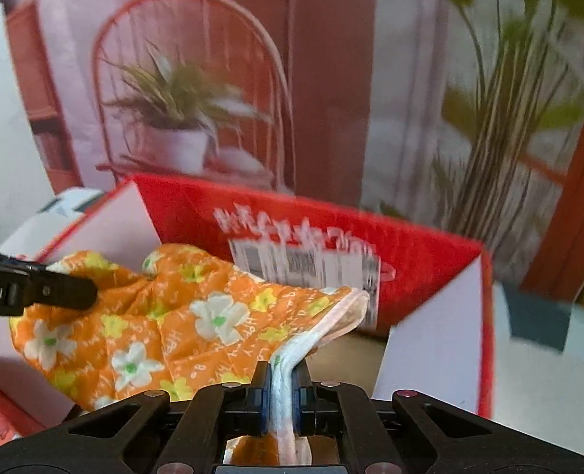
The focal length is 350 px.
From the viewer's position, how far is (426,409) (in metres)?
0.077

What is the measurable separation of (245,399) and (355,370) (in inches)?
8.88

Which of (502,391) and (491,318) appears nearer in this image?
(491,318)

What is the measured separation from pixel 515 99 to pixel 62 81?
83.4cm

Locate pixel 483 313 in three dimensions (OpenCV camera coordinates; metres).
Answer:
(0.115, 0.043, 0.187)

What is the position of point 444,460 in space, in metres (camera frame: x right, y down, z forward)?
(0.029, 0.041, 0.052)

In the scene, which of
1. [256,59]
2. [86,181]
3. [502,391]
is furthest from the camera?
[86,181]

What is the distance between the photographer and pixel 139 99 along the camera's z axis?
0.580 metres

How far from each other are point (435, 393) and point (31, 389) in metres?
0.298

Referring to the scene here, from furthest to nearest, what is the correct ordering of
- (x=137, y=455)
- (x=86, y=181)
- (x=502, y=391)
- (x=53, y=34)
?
(x=86, y=181), (x=53, y=34), (x=502, y=391), (x=137, y=455)

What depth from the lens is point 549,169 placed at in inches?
14.86

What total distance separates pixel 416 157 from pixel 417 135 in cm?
3.3

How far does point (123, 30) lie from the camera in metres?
0.495

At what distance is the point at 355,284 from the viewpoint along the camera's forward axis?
0.937 feet

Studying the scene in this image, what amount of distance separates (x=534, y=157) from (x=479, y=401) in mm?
381

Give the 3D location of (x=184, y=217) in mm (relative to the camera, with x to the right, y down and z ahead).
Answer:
(-98, -20, 317)

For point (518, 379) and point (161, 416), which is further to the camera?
point (518, 379)

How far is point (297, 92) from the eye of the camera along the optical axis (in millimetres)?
478

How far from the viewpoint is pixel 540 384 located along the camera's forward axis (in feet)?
0.879

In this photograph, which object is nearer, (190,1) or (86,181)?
(190,1)

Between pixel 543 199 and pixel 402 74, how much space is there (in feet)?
0.836

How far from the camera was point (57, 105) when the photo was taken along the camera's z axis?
0.658 metres

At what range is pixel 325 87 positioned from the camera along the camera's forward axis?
0.458 meters
